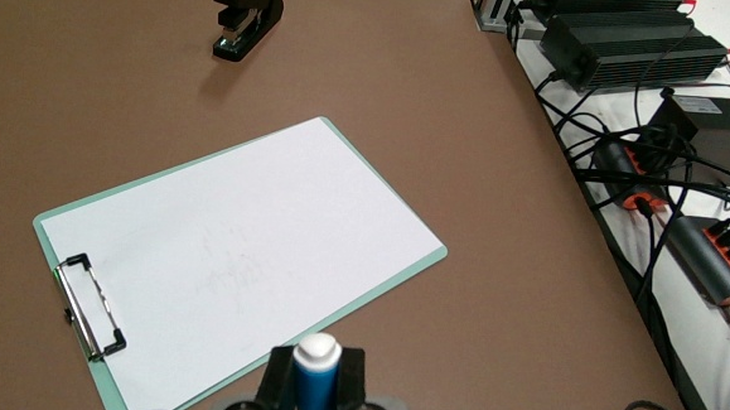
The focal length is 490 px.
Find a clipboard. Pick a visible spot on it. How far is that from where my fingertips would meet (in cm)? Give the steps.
Where the fingertips would meet: pixel (320, 380), depth ≈ 16.4 cm
Clipboard: pixel (230, 254), depth ≈ 42.8 cm
Forward = object depth - fingertip depth = 42.8 - 16.4 = 26.4 cm
Right of the fingertips ≈ -9.6 cm
Down from the fingertips ≈ -1.5 cm
Straight-line distance = √(forward² + right² + down²) = √(26.4² + (-9.6)² + (-1.5)²) = 28.1 cm
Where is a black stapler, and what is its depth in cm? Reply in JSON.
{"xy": [252, 11], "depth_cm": 61.9}
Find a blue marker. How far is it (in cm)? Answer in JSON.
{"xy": [317, 355], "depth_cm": 14.5}
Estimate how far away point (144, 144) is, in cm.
50.0
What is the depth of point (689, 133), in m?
0.545
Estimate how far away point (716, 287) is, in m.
0.474
